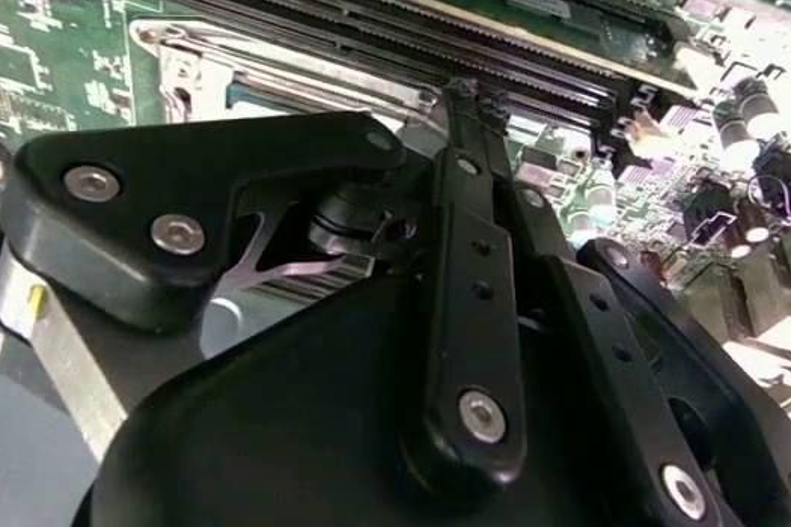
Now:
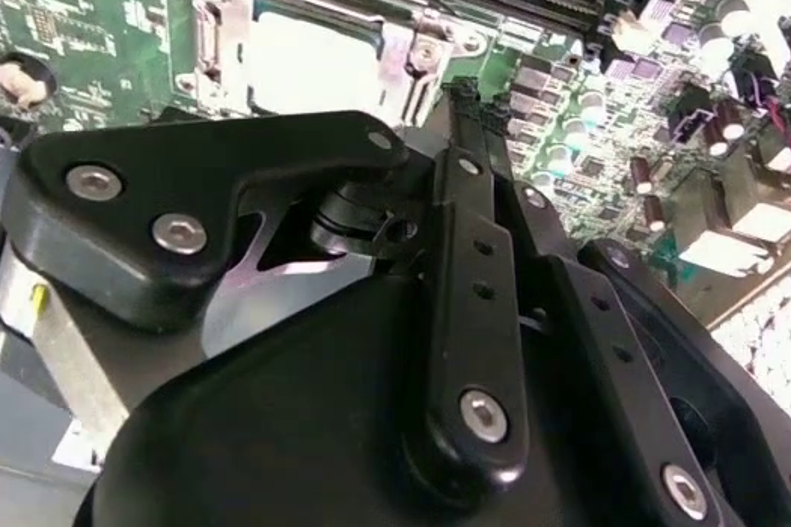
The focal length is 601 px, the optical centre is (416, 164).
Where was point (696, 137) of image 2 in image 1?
[716, 239]
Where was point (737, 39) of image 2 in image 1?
[762, 139]
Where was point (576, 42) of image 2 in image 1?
[584, 138]
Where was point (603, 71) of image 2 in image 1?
[615, 174]
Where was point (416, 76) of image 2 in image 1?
hidden
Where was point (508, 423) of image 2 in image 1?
on the gripper
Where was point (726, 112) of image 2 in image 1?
[749, 212]
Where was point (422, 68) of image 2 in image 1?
hidden
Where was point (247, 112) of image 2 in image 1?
hidden
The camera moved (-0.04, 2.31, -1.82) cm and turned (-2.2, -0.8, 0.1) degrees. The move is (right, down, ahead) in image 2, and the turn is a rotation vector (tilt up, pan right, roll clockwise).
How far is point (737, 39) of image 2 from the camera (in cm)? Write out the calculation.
In image 1: (762, 139)
Lens distortion: small
Corrected for the turn = (762, 139) rotated by (2.2, 0.8, -0.1) degrees = (774, 115)
Shift in y = 115 − 39 = 76 px
Pixels from centre = 115 − 164 = -49 px
Depth = (focal length × move down − pixels from centre × move ahead) / shift = (601 × 2.31 − (-49) × (-1.82)) / 76 = (1388.31 − 89.18) / 76 = 1299.13 / 76 = 17.1 cm
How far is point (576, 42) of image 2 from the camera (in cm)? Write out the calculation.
In image 1: (584, 138)
Lens distortion: small
Corrected for the turn = (584, 138) rotated by (2.2, 0.8, -0.1) degrees = (593, 114)
Shift in y = 114 − 42 = 72 px
Pixels from centre = 114 − 164 = -50 px
Depth = (focal length × move down − pixels from centre × move ahead) / shift = (601 × 2.31 − (-50) × (-1.82)) / 72 = (1388.31 − 91) / 72 = 1297.31 / 72 = 18.0 cm
